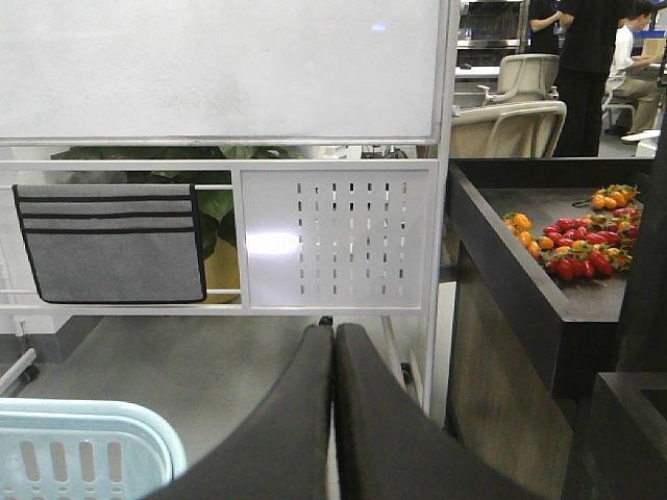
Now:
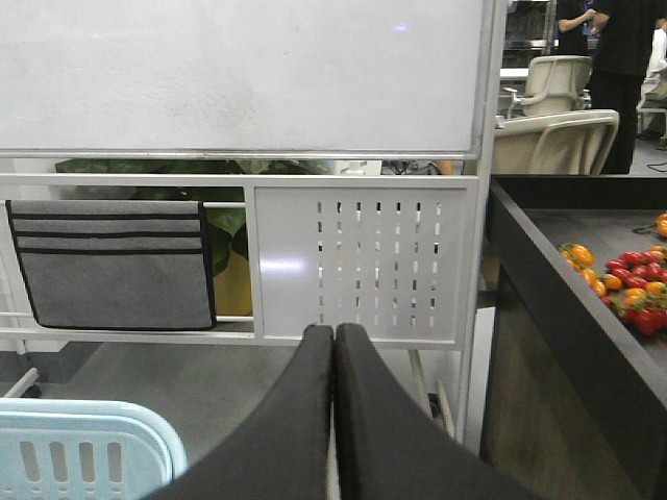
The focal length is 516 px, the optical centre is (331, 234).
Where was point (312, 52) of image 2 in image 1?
[290, 49]
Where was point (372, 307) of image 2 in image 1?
[347, 278]
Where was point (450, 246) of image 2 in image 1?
[415, 222]
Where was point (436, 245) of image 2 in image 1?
[403, 221]
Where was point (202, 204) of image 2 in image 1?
[193, 187]
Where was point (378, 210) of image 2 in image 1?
[351, 191]
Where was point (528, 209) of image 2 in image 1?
[483, 189]
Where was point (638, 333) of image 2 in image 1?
[560, 280]
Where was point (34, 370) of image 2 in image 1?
[32, 350]
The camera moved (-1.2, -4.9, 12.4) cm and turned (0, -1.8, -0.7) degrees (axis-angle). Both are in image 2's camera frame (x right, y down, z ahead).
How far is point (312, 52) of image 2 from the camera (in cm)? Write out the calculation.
Same point in image 1: (290, 49)
Lens distortion: small
Corrected for the turn = (290, 49) rotated by (0, 1.8, 0.7) degrees = (309, 49)
Parallax in x = 309 - 312 = -3 px, too small to triangulate
Depth by eye ~ 91.9 cm
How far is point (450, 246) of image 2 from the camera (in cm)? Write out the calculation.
Same point in image 1: (415, 222)
Lens distortion: small
Corrected for the turn = (415, 222) rotated by (0, 1.8, 0.7) degrees = (432, 223)
Parallax in y = 223 - 246 = -23 px
Pixels from centre = 223 - 234 = -11 px
Depth = (focal length * move down - pixels from centre * move ahead) / parallax = (516 * (-4.9) - (-11) * 12.4) / (-23) = (-2528.4 - (-136.4)) / (-23) = -2392 / (-23) = 104.0 cm
